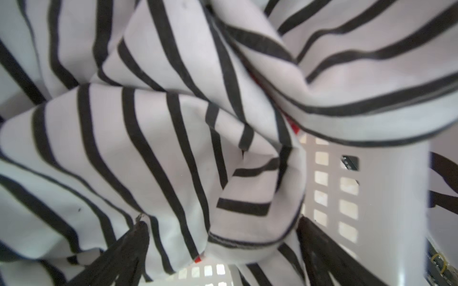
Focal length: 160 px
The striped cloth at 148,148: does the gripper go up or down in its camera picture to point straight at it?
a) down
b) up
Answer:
b
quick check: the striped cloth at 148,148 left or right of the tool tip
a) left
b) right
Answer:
a
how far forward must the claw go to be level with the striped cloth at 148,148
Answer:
6 millimeters
